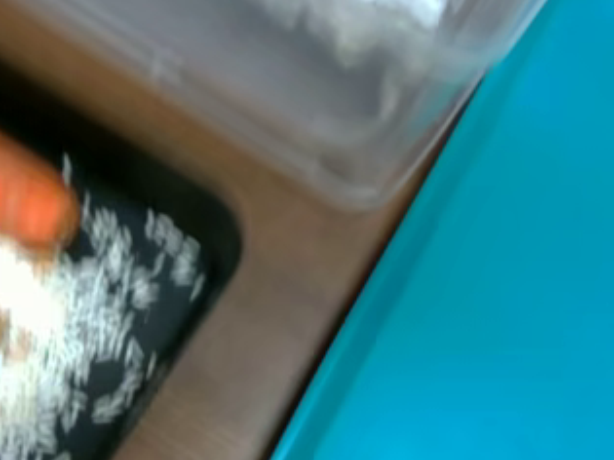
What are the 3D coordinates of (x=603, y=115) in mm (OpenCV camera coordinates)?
(150, -57, 321)

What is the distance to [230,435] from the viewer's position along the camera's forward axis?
9.20 inches

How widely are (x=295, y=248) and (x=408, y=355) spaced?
0.064 meters

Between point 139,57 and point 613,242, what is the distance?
0.232 m

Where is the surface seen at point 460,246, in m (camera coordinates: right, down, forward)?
(0.068, 0.008, 0.279)

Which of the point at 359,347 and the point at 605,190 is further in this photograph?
the point at 605,190

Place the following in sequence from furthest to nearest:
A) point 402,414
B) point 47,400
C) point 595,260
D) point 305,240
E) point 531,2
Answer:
point 595,260
point 305,240
point 402,414
point 47,400
point 531,2

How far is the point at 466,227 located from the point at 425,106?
5.9cm

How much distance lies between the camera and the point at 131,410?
229mm

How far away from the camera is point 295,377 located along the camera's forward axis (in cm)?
24.7

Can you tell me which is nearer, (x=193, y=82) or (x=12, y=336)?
(x=12, y=336)

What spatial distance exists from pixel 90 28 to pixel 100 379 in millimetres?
153

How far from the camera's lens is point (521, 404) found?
258 millimetres

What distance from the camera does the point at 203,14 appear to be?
0.295 m

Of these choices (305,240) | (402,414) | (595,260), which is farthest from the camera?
(595,260)

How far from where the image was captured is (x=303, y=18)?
11.06 inches

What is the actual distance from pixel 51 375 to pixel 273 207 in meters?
0.109

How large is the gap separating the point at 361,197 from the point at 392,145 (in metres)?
0.030

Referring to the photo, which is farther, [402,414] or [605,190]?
[605,190]

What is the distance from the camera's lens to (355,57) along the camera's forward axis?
0.930 feet

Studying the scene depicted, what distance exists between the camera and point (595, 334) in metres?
0.276

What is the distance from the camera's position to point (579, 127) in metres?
0.316

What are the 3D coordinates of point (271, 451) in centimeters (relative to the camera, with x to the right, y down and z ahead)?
(-1.3, 8.4, 23.4)
